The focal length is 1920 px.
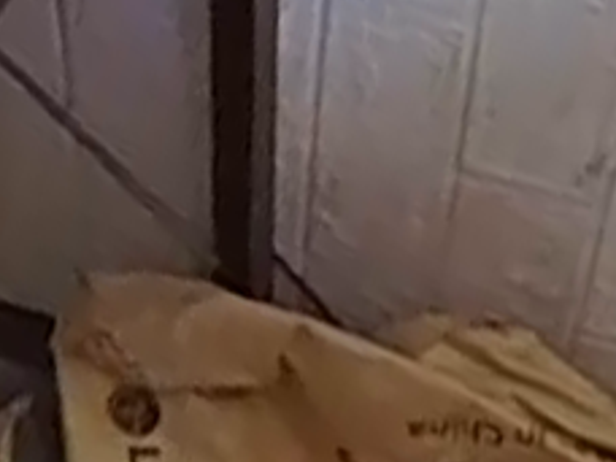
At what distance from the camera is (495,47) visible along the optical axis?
0.875 metres

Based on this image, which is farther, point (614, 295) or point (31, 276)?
point (31, 276)

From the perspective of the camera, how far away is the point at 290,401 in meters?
0.986

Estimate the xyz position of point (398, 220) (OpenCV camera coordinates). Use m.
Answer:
(0.046, -0.006, 0.976)

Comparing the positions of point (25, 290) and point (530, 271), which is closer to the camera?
point (530, 271)

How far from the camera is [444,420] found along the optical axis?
968 mm

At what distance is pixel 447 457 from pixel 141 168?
0.218 m

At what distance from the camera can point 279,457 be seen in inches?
39.60

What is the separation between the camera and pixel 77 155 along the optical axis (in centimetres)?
102.0

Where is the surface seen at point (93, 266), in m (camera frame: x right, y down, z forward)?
(-0.120, 0.020, 1.069)

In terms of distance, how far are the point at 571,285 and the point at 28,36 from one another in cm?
30.4

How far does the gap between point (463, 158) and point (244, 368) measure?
6.21 inches

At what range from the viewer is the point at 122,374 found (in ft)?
3.288

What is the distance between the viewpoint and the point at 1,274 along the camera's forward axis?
109.5 cm

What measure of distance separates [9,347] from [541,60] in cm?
40.0

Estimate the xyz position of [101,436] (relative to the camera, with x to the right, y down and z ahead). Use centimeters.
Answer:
(-10.8, 10.7, 100.4)

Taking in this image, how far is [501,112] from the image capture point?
0.902 m

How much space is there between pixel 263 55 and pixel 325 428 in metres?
0.198

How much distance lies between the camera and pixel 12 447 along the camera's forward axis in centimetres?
104.3

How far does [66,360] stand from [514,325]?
0.235m
